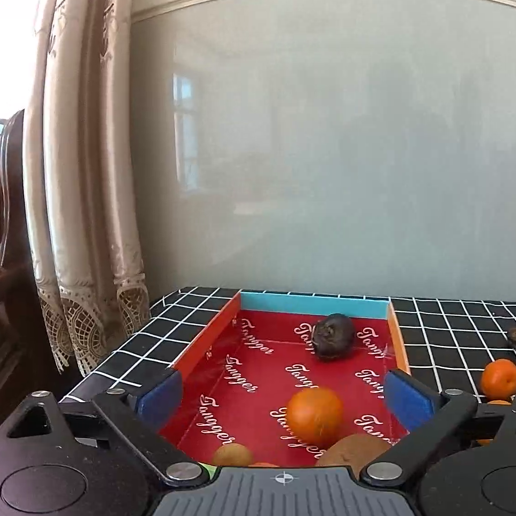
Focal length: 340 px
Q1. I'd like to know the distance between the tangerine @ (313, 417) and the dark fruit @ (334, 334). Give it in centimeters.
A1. 13.2

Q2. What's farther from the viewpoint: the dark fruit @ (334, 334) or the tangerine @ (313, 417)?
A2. dark fruit

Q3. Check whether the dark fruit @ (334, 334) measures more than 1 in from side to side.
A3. yep

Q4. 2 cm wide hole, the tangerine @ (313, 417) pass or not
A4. nope

